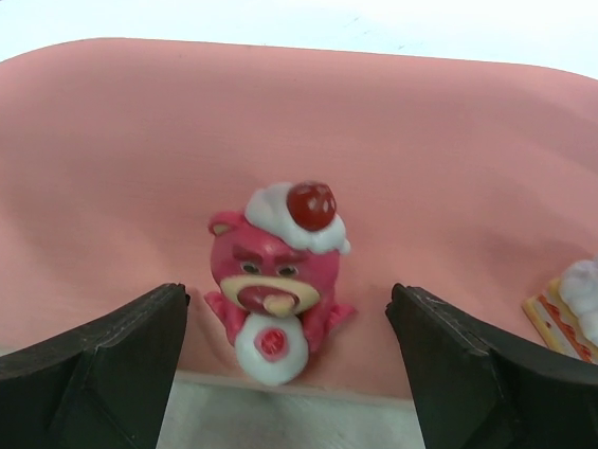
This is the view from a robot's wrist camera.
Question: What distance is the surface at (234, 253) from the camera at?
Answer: 4.3 inches.

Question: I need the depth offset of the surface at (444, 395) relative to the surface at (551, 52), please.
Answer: -6.6 inches.

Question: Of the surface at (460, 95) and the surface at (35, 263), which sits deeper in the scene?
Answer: The surface at (460, 95).

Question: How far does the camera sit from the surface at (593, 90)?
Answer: 8.3 inches.

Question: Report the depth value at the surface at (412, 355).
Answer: 5.5 inches.

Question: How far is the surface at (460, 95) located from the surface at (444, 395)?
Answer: 6.2 inches.

